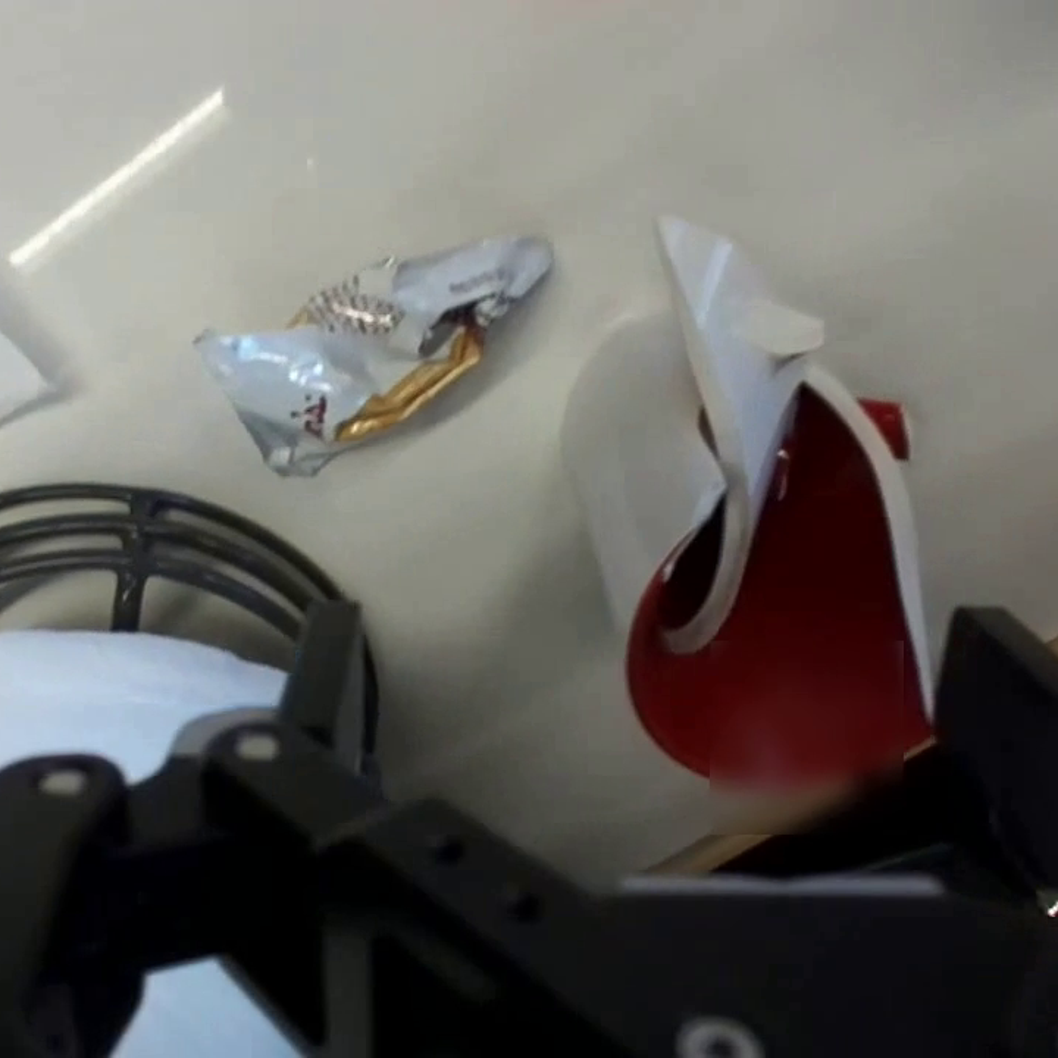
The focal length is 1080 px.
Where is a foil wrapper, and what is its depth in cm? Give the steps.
Position in the image: (328, 379)
Endpoints: (237, 412), (525, 294)
Span in the image = √((525 - 237)² + (412 - 294)²) = 311 px
Real span ≈ 7.8 cm
Distance from the camera = focal length × real span / span in the image = 1080 × 7.8 / 311 = 27.1 cm
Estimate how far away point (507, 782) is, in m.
0.397
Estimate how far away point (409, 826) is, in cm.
9.5
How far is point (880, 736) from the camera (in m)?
0.263
